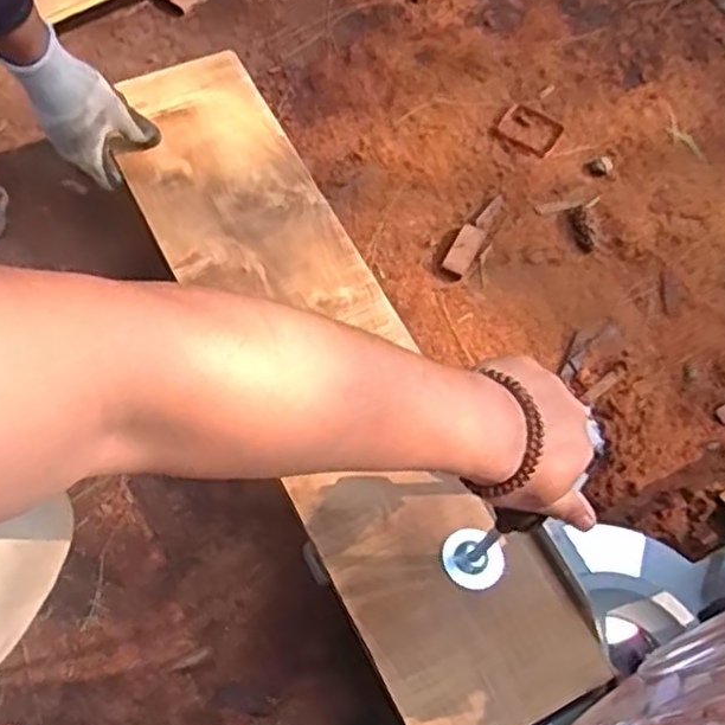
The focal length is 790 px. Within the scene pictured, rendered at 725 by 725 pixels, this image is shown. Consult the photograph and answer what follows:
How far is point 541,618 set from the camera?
65.0 centimetres

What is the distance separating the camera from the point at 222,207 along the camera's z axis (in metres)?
0.795

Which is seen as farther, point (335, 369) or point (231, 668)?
point (231, 668)

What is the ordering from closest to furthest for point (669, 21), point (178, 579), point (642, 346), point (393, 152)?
1. point (178, 579)
2. point (642, 346)
3. point (393, 152)
4. point (669, 21)

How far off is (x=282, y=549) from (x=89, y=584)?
18.0cm

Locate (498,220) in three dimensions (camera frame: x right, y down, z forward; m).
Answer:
(0.156, -0.163, 0.962)

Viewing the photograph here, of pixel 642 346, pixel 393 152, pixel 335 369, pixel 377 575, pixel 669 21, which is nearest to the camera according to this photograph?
pixel 335 369

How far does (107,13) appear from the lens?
40.81 inches

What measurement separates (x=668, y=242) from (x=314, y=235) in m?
0.453

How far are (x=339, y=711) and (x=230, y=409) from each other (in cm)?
47.3

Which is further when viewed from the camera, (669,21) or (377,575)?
(669,21)

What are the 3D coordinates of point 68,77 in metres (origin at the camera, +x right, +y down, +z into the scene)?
(-0.263, -0.251, 0.700)

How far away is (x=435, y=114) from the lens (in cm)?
103.5

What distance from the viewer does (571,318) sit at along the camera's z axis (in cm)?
91.7

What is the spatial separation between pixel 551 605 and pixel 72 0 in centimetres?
87.3

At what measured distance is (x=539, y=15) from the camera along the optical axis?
3.896ft

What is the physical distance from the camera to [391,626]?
2.048ft

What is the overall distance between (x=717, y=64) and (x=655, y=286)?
17.34 inches

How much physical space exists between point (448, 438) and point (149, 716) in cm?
44.3

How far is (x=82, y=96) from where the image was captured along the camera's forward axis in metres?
0.715

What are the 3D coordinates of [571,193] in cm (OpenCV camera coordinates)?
(25.1, -20.2, 100.7)

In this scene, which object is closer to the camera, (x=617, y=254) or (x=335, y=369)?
(x=335, y=369)

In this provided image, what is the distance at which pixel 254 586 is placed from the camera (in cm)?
71.2
